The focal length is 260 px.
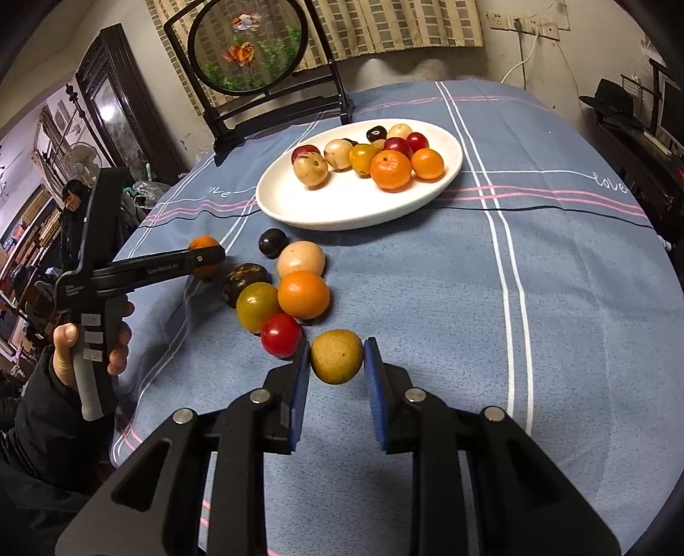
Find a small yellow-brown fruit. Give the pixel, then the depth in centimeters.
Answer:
(337, 356), 11.1 centimeters

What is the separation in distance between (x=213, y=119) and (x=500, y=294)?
726mm

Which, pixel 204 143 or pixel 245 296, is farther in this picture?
pixel 204 143

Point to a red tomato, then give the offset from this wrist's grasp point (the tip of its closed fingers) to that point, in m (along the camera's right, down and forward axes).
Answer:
(281,335), offset (-0.041, 0.002, 0.050)

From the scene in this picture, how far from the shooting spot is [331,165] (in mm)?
325

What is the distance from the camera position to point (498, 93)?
38.1 cm

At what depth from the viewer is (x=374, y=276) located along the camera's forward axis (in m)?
0.212

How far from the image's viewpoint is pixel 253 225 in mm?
326

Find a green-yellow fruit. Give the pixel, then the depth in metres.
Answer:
(257,306), 0.198 metres

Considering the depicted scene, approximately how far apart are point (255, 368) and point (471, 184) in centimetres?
27.5

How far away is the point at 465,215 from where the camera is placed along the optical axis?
0.222 metres

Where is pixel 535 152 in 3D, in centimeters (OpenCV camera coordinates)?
(25.8, -16.7, 24.2)

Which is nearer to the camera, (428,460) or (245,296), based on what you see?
(428,460)

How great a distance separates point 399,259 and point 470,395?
0.125 m

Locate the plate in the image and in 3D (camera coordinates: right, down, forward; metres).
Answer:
(299, 205), at (-0.047, -0.089, 0.307)

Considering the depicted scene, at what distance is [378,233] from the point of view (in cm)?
24.3

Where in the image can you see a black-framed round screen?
(248, 47)

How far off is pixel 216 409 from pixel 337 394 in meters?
0.102

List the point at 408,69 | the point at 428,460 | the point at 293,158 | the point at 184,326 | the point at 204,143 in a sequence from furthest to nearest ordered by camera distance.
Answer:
the point at 204,143 > the point at 408,69 > the point at 293,158 > the point at 184,326 > the point at 428,460

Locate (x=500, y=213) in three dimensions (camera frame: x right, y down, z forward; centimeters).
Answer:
(15.2, -6.3, 20.8)

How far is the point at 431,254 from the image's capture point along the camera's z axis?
209 mm

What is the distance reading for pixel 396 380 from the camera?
0.287ft
